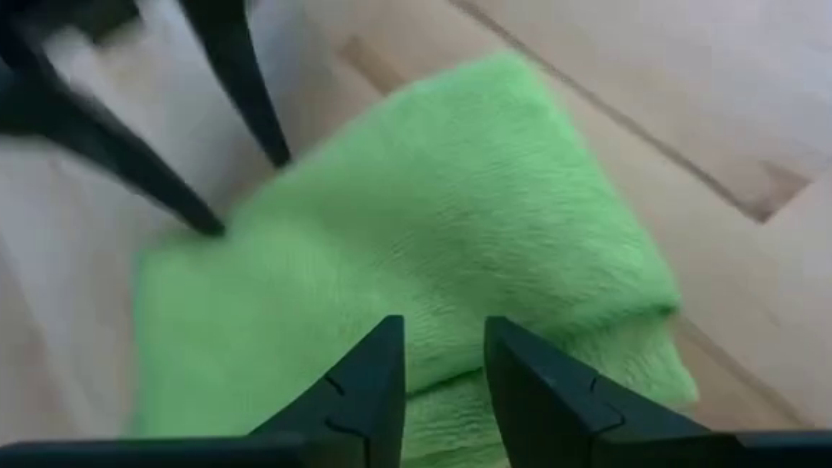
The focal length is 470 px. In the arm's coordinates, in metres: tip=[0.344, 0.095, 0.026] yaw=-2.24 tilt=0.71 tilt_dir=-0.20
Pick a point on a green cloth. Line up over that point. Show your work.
Green cloth: pixel (447, 221)
Where the gripper would land: (475, 341)
Gap right in the picture ≈ -0.007 m
Gap up in the picture ≈ 0.034 m
Picture right, in the arm's axes = (cos(yaw), sin(yaw)) = (cos(-2.24), sin(-2.24)) = (-0.620, -0.784)
Picture up, in the arm's axes = (-sin(yaw), cos(yaw)) = (0.784, -0.620)
Move = gap right * picture right + gap up * picture up = -0.007 * (-0.620, -0.784) + 0.034 * (0.784, -0.620) = (0.031, -0.016) m
Goal = tip + move = (0.344, 0.095) + (0.031, -0.016) = (0.375, 0.079) m
Distance to move = sqrt(0.031^2 + (-0.016)^2) = 0.035 m
Lined up already (within 0.02 m)? 0.035 >= 0.02, so no
